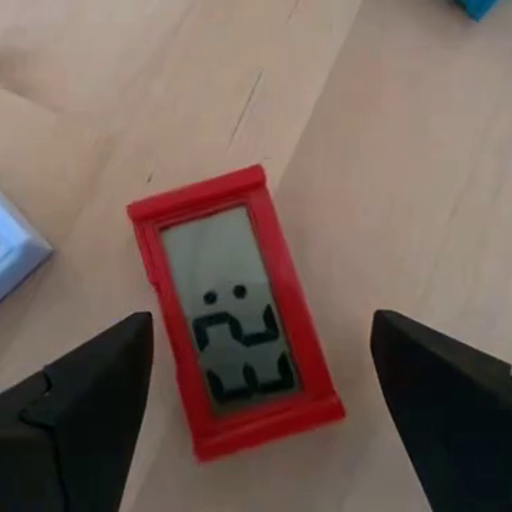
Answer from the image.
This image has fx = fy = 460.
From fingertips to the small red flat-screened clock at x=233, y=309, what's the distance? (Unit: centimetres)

1.0 cm

